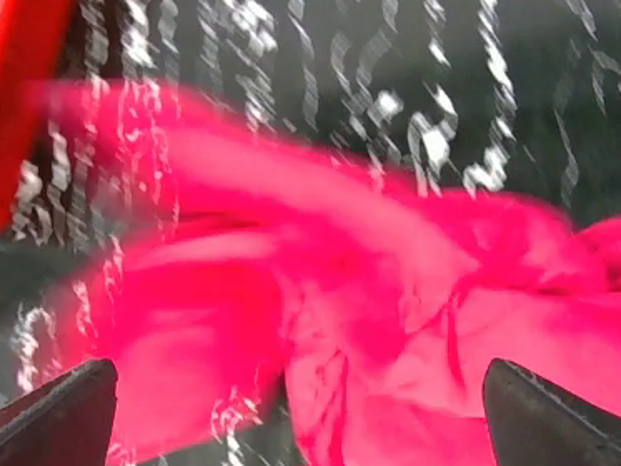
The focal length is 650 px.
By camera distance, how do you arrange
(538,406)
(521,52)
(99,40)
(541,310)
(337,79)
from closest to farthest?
(538,406)
(541,310)
(521,52)
(337,79)
(99,40)

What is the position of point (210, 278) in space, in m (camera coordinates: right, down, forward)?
(-0.068, 0.031, 0.440)

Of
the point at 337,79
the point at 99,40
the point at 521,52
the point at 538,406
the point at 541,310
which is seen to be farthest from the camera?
the point at 99,40

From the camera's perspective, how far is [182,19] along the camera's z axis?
57.4cm

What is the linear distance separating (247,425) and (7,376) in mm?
315

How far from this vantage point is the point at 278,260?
0.442m

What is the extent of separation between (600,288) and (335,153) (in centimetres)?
20.8

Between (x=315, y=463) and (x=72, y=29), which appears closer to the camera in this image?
(x=315, y=463)

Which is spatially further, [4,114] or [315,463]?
[4,114]

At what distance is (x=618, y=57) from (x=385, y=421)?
0.849 ft

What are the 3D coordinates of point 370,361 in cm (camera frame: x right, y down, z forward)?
(3.8, 8.3, 41.5)

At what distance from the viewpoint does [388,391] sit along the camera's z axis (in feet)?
1.349

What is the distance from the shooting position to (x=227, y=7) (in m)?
0.547

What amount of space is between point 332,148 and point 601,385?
0.248 m

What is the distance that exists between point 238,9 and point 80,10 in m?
0.201

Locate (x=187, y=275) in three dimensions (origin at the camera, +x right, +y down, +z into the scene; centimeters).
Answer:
(-8.3, 2.9, 43.6)

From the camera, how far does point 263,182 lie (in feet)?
1.396

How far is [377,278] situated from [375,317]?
2.4 centimetres

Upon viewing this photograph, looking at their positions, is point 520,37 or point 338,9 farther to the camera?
point 338,9

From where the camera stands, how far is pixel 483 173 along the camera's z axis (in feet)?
1.372

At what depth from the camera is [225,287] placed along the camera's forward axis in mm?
444

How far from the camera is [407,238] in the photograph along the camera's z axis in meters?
0.399

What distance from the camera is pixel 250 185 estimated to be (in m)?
0.433
